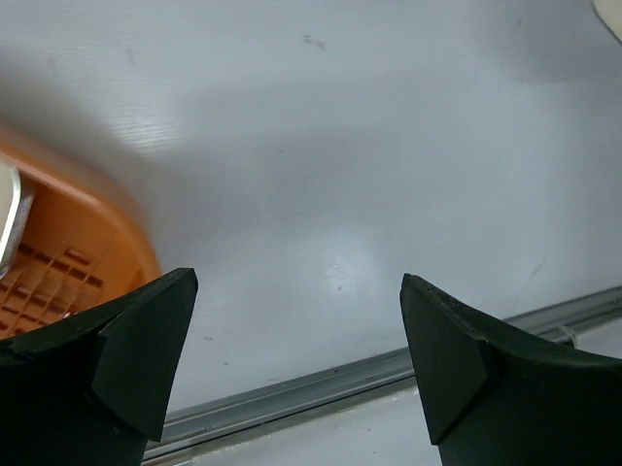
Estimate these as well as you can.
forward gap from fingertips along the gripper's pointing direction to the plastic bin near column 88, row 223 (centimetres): 14.4
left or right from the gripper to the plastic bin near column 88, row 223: left
